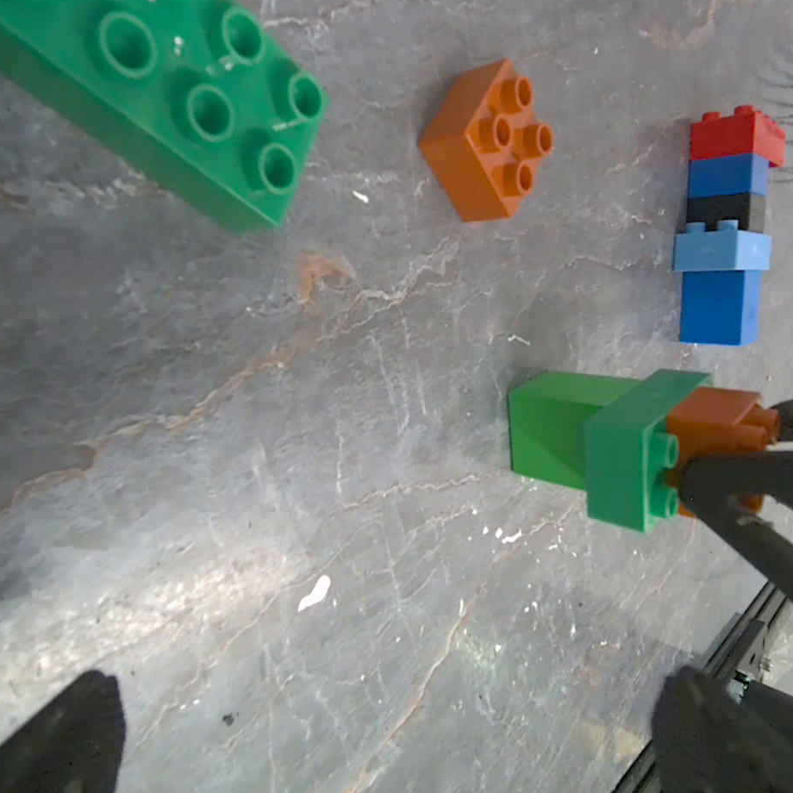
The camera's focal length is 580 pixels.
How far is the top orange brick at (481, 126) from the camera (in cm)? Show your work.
True size ≈ 4.1 cm
Opposite edges: (455, 80), (523, 198)
Size in pixels = √((523 − 455)² + (198 − 80)²) = 136 px
Distance = focal length × true size / size in pixels = 580 × 4.1 / 136 = 17.5 cm
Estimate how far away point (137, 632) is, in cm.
12.7
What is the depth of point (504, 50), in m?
0.201
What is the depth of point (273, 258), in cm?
14.4
